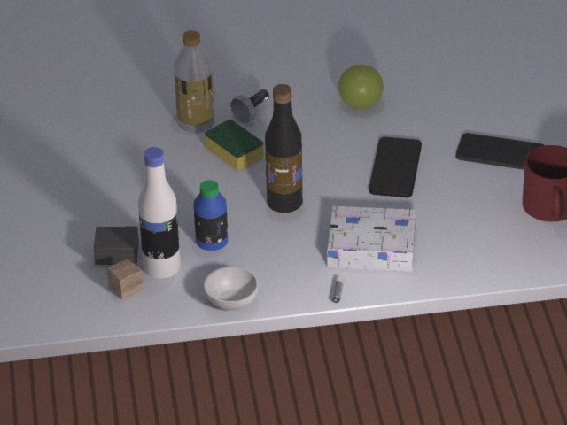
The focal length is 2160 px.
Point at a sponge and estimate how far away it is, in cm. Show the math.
Pixel: (234, 144)
Edge pixels: (211, 128), (256, 160)
Apparent size = sqrt((256 - 211)^2 + (160 - 128)^2) = 55 px
Physical size ≈ 9.7 cm
Depth = focal length * physical size / apparent size = 2160 * 9.7 / 55 = 380.9 cm
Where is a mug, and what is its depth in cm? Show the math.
Pixel: (546, 183)
Edge pixels: (544, 145), (544, 220)
Apparent size = 220 - 145 = 75 px
Physical size ≈ 12.5 cm
Depth = focal length * physical size / apparent size = 2160 * 12.5 / 75 = 360.0 cm
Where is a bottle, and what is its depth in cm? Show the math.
Pixel: (283, 155)
Edge pixels: (265, 148), (301, 147)
Apparent size = sqrt((301 - 265)^2 + (148 - 147)^2) = 36 px
Physical size ≈ 5.9 cm
Depth = focal length * physical size / apparent size = 2160 * 5.9 / 36 = 354.0 cm
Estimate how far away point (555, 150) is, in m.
3.553
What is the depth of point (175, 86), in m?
3.703
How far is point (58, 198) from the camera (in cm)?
360.7
